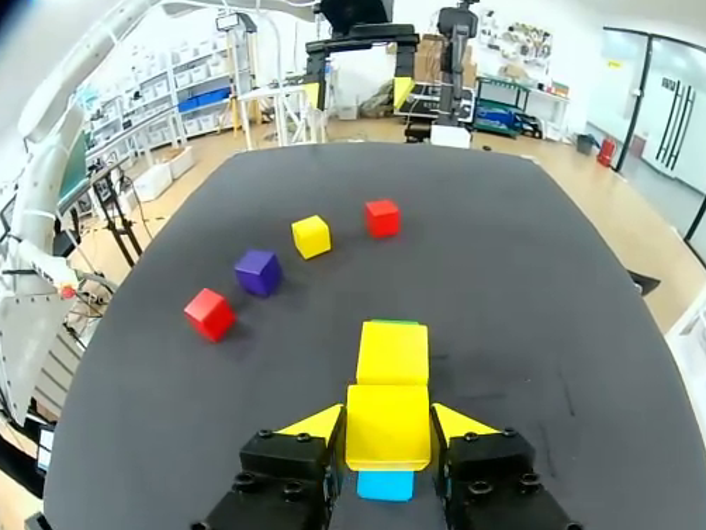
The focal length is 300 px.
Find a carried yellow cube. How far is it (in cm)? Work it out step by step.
Position in the image: (394, 352)
Edge pixels: (359, 352), (428, 354)
Apparent span = √((428 − 359)² + (354 − 352)²) = 69 px
Physical span ≈ 3.0 cm
Depth = focal length × physical span / apparent span = 300 × 3.0 / 69 = 13.0 cm
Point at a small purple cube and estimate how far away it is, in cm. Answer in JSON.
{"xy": [259, 274], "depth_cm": 24.3}
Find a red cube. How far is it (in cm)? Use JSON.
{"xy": [210, 311], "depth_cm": 21.0}
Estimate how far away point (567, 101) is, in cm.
327.9
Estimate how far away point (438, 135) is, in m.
2.156
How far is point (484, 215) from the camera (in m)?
0.377
